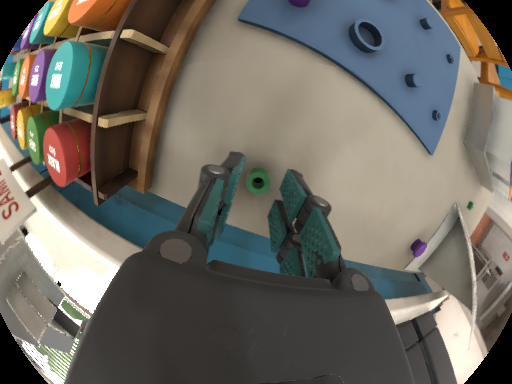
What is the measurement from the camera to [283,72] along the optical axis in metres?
0.12

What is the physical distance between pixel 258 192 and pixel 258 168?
0.02m

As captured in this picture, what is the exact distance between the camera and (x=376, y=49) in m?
0.09

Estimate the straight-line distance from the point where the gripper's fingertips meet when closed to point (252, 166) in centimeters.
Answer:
4.6

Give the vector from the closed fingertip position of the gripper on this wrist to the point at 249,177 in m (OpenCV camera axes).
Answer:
(-0.007, -0.018, 0.025)

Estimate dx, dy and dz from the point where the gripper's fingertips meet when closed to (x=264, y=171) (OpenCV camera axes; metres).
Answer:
(0.007, -0.024, 0.029)

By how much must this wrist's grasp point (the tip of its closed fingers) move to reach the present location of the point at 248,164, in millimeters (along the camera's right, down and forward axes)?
(-8, -31, 34)

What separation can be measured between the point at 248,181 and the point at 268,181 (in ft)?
0.06

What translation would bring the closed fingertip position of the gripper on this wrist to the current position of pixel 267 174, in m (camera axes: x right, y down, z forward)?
(0.010, -0.021, 0.030)

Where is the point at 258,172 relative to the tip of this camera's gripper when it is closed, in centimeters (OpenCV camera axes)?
(0.1, -2.2, 2.3)

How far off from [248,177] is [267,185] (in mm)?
19

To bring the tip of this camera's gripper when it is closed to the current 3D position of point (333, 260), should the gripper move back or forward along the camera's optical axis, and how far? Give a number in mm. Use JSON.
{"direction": "back", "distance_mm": 71}

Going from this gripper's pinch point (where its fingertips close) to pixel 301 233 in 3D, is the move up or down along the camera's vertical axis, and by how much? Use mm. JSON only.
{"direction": "down", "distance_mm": 19}

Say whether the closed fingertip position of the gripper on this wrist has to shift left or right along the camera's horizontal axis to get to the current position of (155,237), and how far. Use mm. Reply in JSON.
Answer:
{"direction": "left", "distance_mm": 27}

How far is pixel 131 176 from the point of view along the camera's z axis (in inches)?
5.38

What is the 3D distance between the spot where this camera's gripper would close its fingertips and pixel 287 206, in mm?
26

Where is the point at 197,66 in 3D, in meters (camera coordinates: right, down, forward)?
(-0.053, -0.114, 0.119)

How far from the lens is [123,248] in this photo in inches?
4.42

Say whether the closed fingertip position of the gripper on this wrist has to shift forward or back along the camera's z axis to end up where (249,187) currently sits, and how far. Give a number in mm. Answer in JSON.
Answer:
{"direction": "forward", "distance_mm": 30}

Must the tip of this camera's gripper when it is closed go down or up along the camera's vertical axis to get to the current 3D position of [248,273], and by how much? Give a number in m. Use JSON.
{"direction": "down", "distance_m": 0.017}
